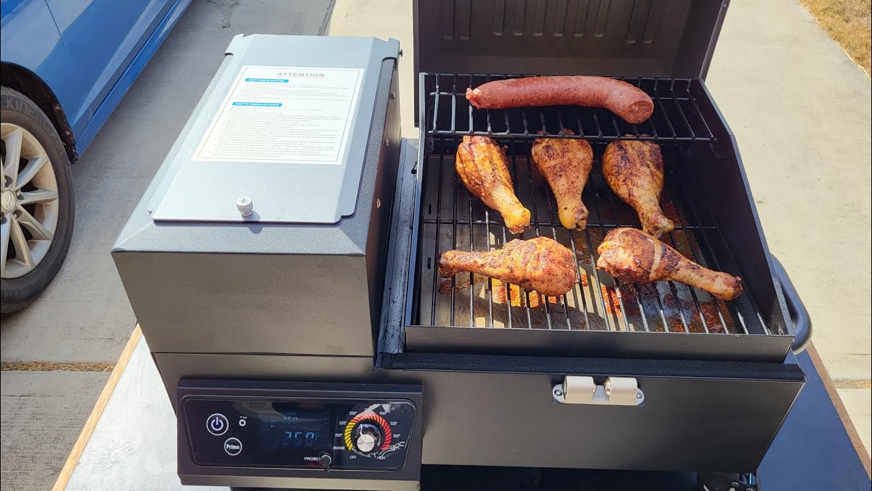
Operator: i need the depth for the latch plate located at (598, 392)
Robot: The camera is separated from the latch plate located at (598, 392) by 60.4 cm.
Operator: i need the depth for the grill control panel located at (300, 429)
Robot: The camera is separated from the grill control panel located at (300, 429) by 62.3 cm.
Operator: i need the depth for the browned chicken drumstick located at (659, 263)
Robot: The camera is separated from the browned chicken drumstick located at (659, 263) by 66.3 cm.
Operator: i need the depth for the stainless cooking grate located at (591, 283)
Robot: The camera is separated from the stainless cooking grate located at (591, 283) by 70.5 cm.
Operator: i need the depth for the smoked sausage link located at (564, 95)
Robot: The camera is separated from the smoked sausage link located at (564, 95) by 78.9 cm.
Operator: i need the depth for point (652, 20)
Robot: The camera is separated from point (652, 20) by 82.3 cm.
